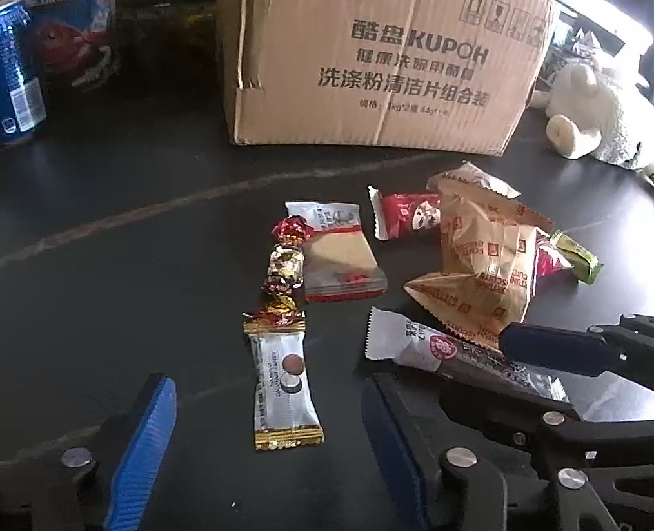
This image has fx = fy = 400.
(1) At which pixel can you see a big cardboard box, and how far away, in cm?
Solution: <389, 48>, 21.8 centimeters
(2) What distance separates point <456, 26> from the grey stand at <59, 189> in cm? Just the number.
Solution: can't see any grey stand
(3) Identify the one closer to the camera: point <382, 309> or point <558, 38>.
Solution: point <382, 309>
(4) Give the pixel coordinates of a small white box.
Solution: can't see any small white box
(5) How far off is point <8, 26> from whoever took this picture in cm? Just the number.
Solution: 16.5
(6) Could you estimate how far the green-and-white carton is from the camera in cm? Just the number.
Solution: not visible
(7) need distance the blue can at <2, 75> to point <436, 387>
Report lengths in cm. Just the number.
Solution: 33.1
